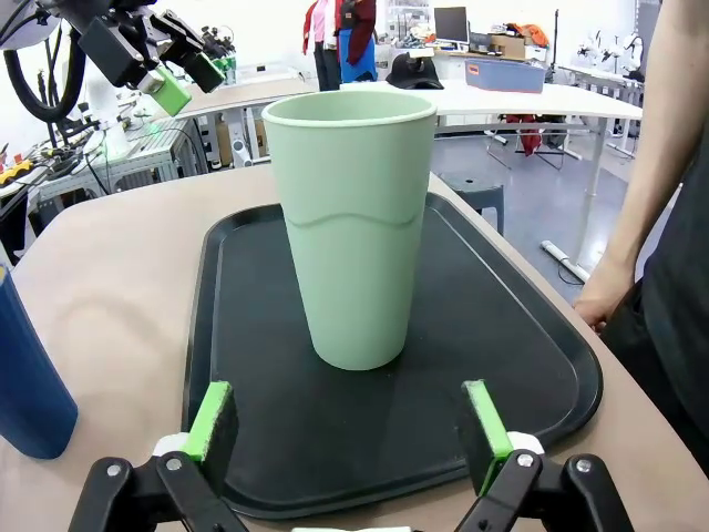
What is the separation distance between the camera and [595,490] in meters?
0.07

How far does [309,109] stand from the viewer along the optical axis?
217 millimetres

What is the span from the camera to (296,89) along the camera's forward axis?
1.40m

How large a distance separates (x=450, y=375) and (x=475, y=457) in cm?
14.4

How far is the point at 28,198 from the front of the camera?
180.5 cm

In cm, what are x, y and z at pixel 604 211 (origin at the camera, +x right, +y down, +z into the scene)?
(171.0, -43.7, 237.0)

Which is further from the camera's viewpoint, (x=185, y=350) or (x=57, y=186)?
(x=57, y=186)

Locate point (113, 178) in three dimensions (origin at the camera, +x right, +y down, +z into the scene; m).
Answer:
(-0.912, -0.360, 1.287)

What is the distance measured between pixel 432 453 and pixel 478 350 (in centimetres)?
8.8

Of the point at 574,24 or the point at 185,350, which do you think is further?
the point at 574,24

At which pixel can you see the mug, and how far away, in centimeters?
(28,376), 17.2 centimeters

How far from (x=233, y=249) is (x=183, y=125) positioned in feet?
5.04

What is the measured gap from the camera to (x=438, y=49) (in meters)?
3.28

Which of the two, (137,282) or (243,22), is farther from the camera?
(243,22)

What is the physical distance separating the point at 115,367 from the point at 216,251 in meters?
0.16

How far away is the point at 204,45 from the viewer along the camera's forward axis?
0.34 m

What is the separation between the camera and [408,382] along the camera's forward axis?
244mm

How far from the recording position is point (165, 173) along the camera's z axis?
1.33 metres

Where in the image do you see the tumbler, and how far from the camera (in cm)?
(356, 226), 18.8 cm
